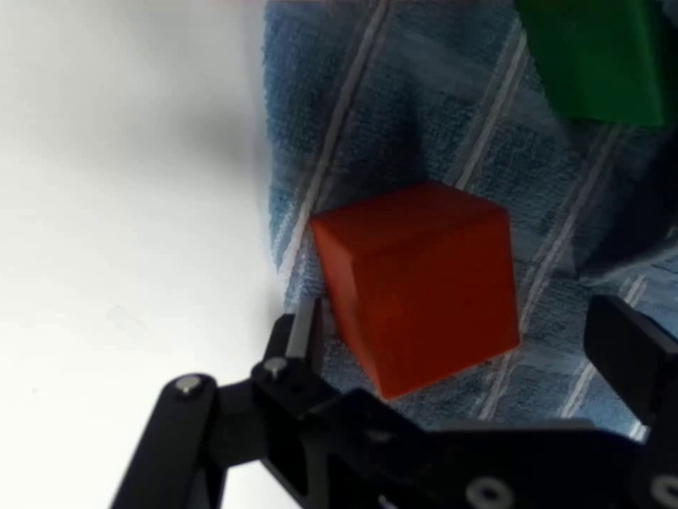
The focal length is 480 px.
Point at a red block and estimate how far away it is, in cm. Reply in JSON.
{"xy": [415, 244], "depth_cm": 13.5}
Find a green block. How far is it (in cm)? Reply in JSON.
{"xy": [613, 55], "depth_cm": 14.6}
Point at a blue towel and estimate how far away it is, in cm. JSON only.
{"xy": [663, 214], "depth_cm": 22.1}
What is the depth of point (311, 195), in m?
0.166
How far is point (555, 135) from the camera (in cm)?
19.3
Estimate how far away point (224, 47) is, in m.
0.150
